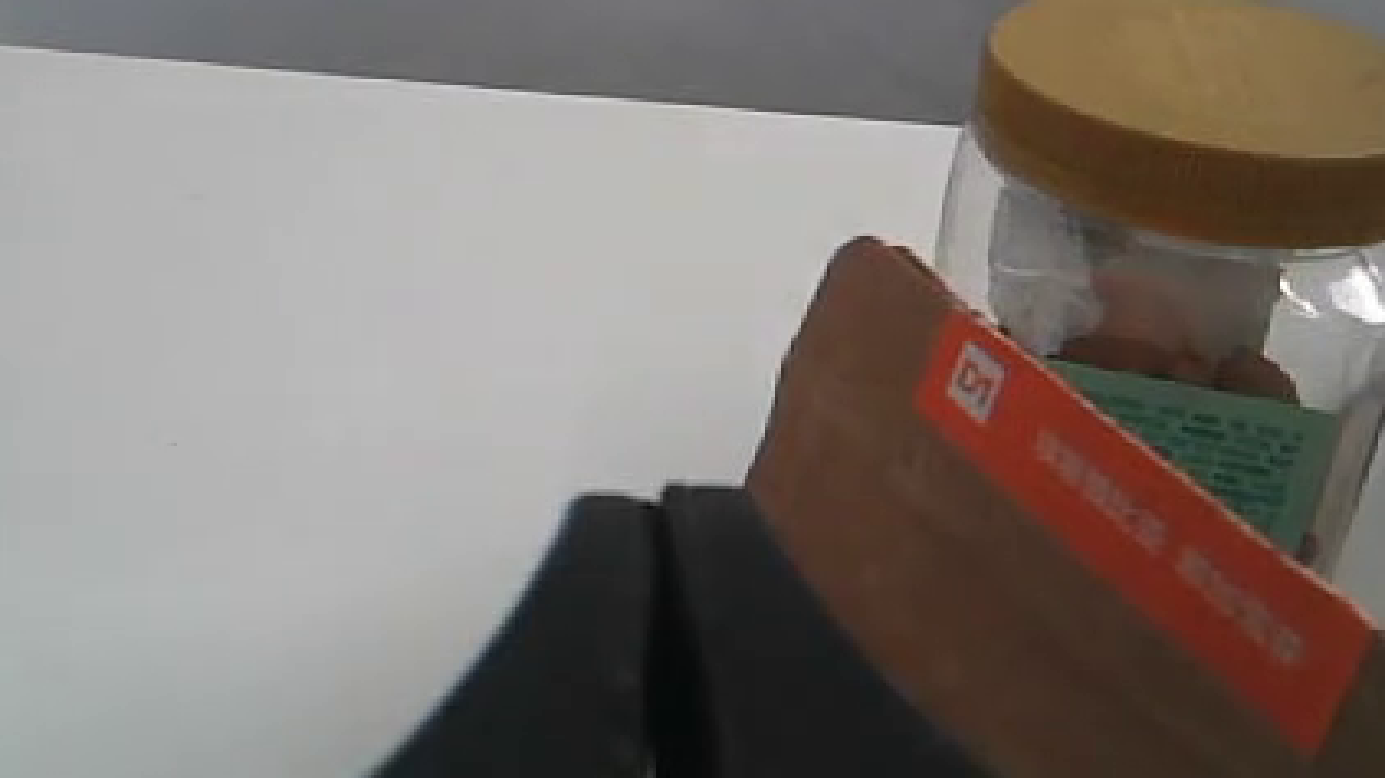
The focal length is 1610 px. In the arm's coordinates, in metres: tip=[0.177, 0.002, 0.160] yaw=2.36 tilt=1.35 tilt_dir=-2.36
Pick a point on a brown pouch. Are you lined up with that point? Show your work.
Brown pouch: pixel (1176, 661)
Spot straight below the gripper: below the image
Offset right in the image ~ 0.083 m
Offset up in the image ~ 0.085 m
Image right, in the arm's axes = (cos(yaw), sin(yaw)) = (cos(2.36), sin(2.36)) = (-0.710, 0.704)
Image up, in the arm's axes = (-sin(yaw), cos(yaw)) = (-0.704, -0.710)
Move = offset right * image right + offset up * image up = 0.083 * (-0.710, 0.704) + 0.085 * (-0.704, -0.710) = (-0.119, -0.002) m
Target = tip + move = (0.177, 0.002) + (-0.119, -0.002) = (0.058, 0.000) m
Distance to move = sqrt((-0.119)**2 + (-0.002)**2) = 0.119 m
Lined up (within 0.02 m)? 0.119 >= 0.02, so no
